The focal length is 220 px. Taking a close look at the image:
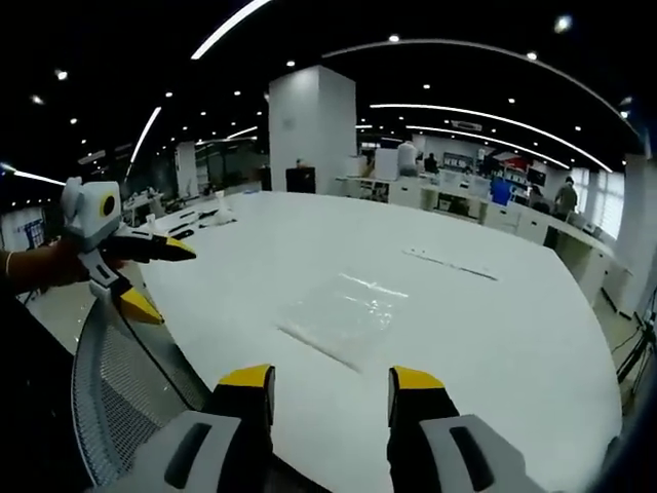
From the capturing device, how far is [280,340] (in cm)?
32.4

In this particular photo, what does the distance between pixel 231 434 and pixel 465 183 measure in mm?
2810

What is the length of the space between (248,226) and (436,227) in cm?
79.6

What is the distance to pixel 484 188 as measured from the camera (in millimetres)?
1943

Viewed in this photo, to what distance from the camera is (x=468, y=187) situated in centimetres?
209.1

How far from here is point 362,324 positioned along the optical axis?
358mm

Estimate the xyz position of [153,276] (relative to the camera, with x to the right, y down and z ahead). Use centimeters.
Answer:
(-51.7, 4.2, 48.2)

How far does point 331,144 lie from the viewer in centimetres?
260.3

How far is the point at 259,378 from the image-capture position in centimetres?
8.4

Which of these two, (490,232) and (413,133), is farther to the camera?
(413,133)

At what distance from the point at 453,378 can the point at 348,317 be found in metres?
0.207

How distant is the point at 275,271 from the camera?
51.8 centimetres

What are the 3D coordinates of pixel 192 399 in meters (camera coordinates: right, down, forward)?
(-0.185, 0.185, 0.206)

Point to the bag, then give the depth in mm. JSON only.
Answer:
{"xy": [344, 313], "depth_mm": 384}

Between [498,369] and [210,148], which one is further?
[210,148]

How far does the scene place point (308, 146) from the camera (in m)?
2.522

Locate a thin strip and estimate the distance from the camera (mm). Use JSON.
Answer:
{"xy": [452, 265], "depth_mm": 544}

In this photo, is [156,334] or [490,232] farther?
[490,232]

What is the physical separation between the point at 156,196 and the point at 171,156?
1362 millimetres
